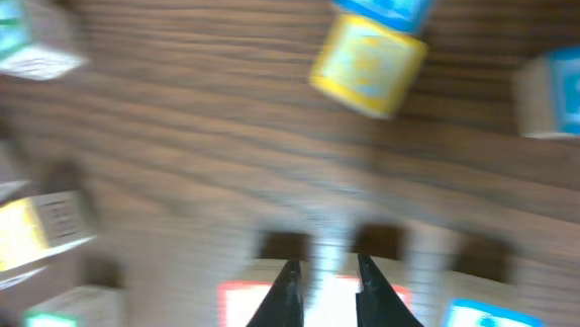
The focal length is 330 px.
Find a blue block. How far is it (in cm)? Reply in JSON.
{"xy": [396, 6], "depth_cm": 12.1}
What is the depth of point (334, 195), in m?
0.160
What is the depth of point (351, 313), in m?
0.131
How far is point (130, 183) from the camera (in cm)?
18.4
